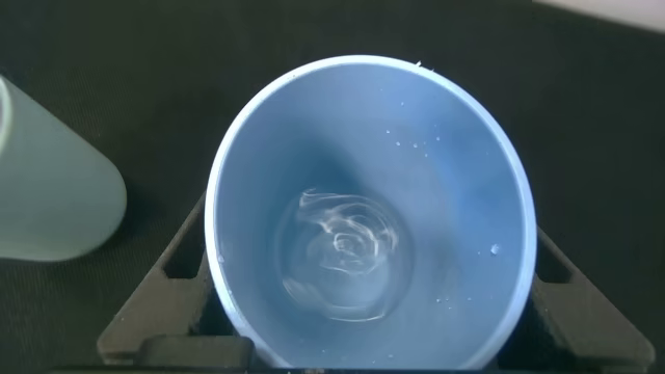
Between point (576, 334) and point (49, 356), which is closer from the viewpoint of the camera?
point (576, 334)

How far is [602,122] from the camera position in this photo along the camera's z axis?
27.2cm

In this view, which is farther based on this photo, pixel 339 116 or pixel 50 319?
pixel 50 319

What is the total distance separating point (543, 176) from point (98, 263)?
1.004 feet

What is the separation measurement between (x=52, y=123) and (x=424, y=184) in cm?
15.5

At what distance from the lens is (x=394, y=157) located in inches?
4.44

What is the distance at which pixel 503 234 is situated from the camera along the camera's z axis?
8.2 centimetres

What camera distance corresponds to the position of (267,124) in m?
0.088

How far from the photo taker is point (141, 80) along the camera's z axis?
23.9cm

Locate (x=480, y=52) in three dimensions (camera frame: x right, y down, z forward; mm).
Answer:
(127, -116, 282)

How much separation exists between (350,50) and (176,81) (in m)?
0.134

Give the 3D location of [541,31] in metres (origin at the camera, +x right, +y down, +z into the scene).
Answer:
(0.188, -0.141, 0.297)

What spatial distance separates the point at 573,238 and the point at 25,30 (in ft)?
1.372

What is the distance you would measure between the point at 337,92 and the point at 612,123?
0.961 ft

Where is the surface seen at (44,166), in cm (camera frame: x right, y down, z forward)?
(-11.4, -1.0, 13.3)

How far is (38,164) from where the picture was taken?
0.424 ft

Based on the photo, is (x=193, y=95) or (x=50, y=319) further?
(x=193, y=95)

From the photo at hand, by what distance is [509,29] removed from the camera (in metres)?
0.293

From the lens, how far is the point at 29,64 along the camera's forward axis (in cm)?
23.3

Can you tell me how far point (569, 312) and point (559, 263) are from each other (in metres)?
0.014

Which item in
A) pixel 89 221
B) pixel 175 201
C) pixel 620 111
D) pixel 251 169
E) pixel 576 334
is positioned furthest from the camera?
pixel 620 111

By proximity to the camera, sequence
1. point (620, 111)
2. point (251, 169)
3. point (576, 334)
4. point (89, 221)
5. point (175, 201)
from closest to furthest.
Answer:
point (576, 334), point (251, 169), point (89, 221), point (175, 201), point (620, 111)

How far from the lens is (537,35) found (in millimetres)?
294
